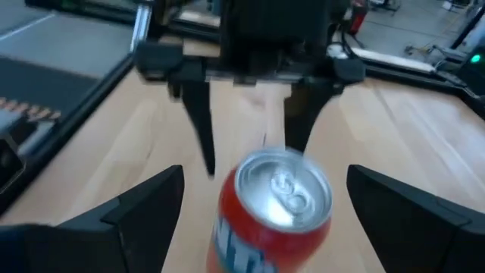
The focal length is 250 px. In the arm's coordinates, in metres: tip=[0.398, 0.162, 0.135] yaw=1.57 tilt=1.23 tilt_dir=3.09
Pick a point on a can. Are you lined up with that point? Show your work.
Can: pixel (271, 224)
Spot straight below the gripper: (257, 202)
Gap right in the image ≈ 0.006 m
Gap up in the image ≈ -0.010 m
Image right, in the arm's axes = (cos(yaw), sin(yaw)) = (cos(1.57), sin(1.57)) = (0.001, 1.000)
Image up, in the arm's axes = (-sin(yaw), cos(yaw)) = (-1.000, 0.001)
Move = gap right × image right + gap up × image up = 0.006 × (0.001, 1.000) + (-0.010) × (-1.000, 0.001) = (0.010, 0.006) m
Goal = tip + move = (0.398, 0.162) + (0.010, 0.006) = (0.408, 0.168) m
Length of the move = √(0.010² + 0.006²) = 0.012 m
Lined up (within 0.02 m)? 0.012 < 0.02, so yes
